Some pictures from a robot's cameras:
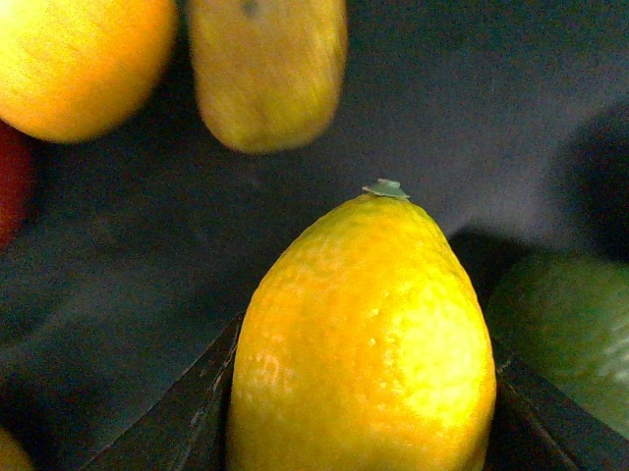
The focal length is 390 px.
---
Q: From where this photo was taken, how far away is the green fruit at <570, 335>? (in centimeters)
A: 10.6
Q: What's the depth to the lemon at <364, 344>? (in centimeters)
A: 6.5
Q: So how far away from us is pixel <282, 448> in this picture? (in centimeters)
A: 6.5
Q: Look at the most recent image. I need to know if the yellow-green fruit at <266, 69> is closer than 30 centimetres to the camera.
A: Yep
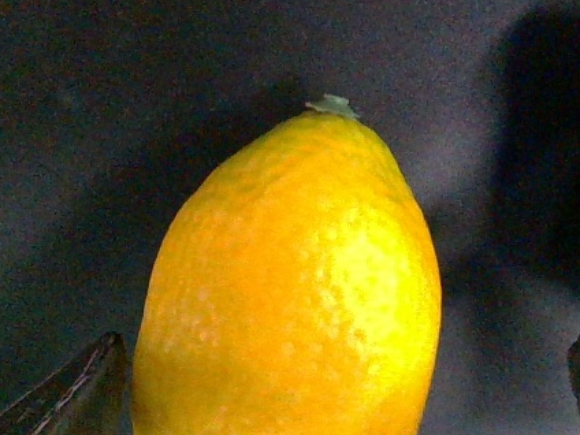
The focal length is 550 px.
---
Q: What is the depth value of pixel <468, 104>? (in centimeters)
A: 12.1
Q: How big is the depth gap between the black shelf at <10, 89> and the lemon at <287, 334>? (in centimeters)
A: 5.9
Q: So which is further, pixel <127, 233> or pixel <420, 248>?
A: pixel <127, 233>
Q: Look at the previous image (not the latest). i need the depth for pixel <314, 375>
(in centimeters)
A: 6.5
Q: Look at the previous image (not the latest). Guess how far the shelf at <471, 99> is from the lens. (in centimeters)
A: 15.8
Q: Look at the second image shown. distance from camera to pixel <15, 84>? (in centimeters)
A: 13.8
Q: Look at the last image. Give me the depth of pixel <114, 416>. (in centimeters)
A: 9.4
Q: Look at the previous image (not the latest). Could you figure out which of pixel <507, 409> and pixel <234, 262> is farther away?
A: pixel <234, 262>
